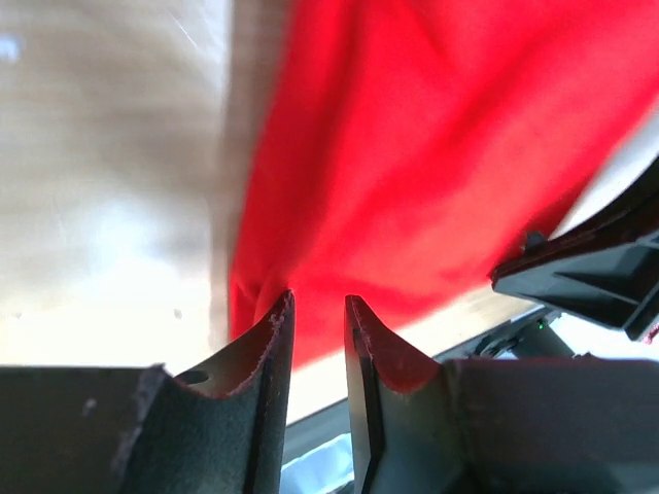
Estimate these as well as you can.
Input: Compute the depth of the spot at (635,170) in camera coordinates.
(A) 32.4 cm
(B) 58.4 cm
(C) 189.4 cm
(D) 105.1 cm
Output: A
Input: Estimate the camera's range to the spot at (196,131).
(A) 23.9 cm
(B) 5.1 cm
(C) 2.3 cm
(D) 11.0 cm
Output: D
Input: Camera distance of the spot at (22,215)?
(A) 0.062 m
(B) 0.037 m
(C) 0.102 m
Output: C
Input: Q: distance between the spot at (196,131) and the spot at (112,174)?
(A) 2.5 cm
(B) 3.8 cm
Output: A
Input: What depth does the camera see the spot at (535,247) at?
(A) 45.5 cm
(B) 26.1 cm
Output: B
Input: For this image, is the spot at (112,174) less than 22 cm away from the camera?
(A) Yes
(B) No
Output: A
